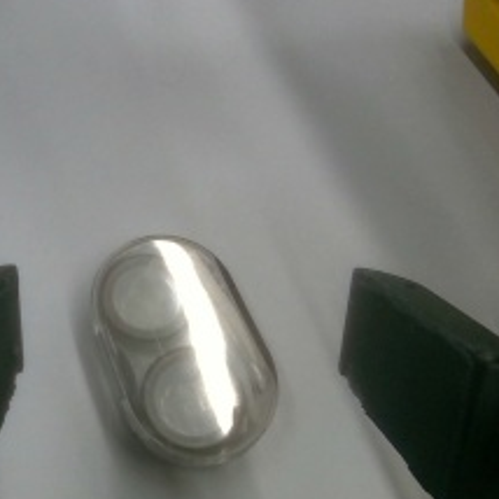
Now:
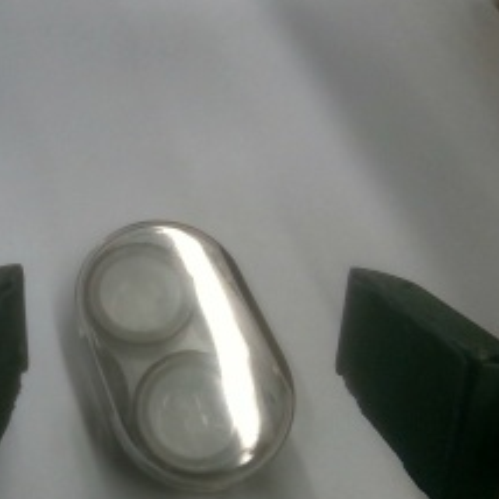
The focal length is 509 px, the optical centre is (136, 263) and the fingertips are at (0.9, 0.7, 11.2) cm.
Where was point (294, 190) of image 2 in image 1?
[281, 208]
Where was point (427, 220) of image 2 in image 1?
[397, 237]
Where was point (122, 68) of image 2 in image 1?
[128, 95]
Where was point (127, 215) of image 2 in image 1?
[134, 228]
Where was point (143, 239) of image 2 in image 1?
[150, 250]
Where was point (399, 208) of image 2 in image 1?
[373, 226]
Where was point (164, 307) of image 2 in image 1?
[166, 310]
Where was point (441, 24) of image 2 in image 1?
[413, 63]
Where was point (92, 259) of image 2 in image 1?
[106, 267]
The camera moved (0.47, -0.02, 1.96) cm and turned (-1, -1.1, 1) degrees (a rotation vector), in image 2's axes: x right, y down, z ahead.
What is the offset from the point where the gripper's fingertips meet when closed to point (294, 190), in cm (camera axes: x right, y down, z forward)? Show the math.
Same point in image 1: (281, 208)
Lens distortion: small
Corrected for the turn = (281, 208) rotated by (1, 1.1, -1) degrees = (291, 196)
Disparity in y = 196 - 190 = 6 px, too small to triangulate
Depth ≈ 15.6 cm
Right of the camera = (x - centre x) · depth / focal length = (294 - 136) · 15.6 / 509 = 4.8 cm
Down from the camera = (y - centre y) · depth / focal length = (190 - 263) · 15.6 / 509 = -2.2 cm
From the fingertips = (right, down, depth) - fingertips = (4.8, -2.2, 15.6) - (0.9, 0.7, 11.2) = (3.9, -2.9, 4.4) cm
Between the fingers? no
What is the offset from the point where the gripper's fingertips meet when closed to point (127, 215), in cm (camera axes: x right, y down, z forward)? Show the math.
Same point in image 1: (134, 228)
Lens distortion: small
Corrected for the turn = (134, 228) rotated by (1, 1.1, -1) degrees = (143, 219)
Disparity in x = 143 - 127 = 16 px
Pixels from centre = 143 - 136 = 7 px
Depth = (focal length · move right - pixels from centre · move ahead) / disparity = (509 · 0.47 - 7 · 1.96) / 16 = (239.23 - 13.72) / 16 = 225.51 / 16 = 14.1 cm
Right of the camera = (x - centre x) · depth / focal length = (127 - 136) · 14.1 / 509 = -0.2 cm
Down from the camera = (y - centre y) · depth / focal length = (215 - 263) · 14.1 / 509 = -1.3 cm
From the fingertips = (right, down, depth) - fingertips = (-0.2, -1.3, 14.1) - (0.9, 0.7, 11.2) = (-1.1, -2.0, 2.9) cm
Between the fingers? no
